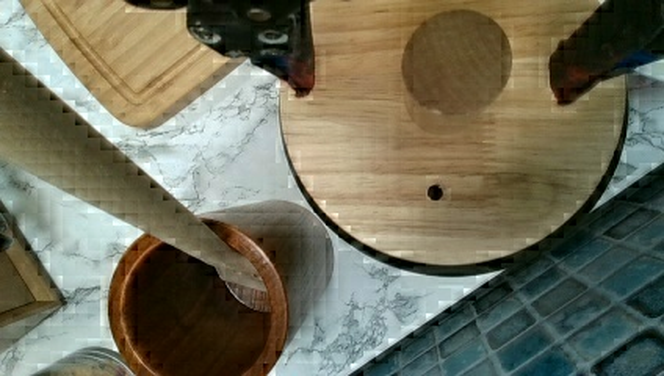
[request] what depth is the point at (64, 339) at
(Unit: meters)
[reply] 0.40 m.
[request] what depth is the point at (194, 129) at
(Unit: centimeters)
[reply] 38 cm.
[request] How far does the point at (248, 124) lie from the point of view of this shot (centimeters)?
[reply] 38 cm.
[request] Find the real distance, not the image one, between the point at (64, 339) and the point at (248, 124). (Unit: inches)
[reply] 9 in.
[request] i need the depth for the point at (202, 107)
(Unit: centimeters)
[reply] 38 cm.
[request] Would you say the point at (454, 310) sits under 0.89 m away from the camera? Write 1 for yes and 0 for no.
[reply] 1
